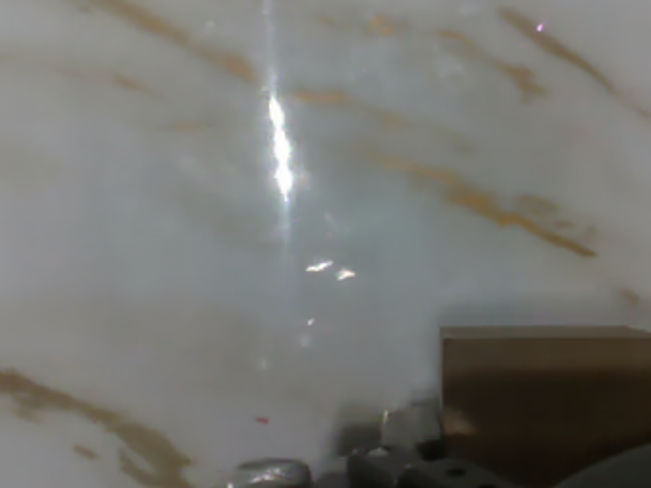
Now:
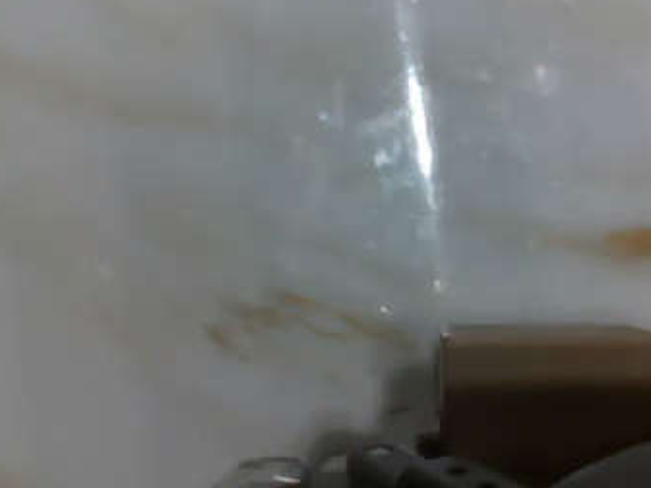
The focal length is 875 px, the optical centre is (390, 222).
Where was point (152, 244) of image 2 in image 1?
out of view
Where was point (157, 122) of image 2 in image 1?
out of view
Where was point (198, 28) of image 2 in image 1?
out of view
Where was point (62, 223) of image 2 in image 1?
out of view
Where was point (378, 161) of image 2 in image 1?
out of view
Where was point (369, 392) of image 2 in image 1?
out of view
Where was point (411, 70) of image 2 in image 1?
out of view
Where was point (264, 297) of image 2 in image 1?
out of view
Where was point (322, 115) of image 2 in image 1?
out of view
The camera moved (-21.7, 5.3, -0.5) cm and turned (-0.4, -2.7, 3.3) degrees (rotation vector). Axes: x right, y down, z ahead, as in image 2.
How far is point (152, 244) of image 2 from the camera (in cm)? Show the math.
Match in image 1: out of view, so can't triangulate
Estimated depth ≈ 31.7 cm
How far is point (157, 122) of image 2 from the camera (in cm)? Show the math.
Match in image 1: out of view, so can't triangulate
Estimated depth ≈ 31.9 cm
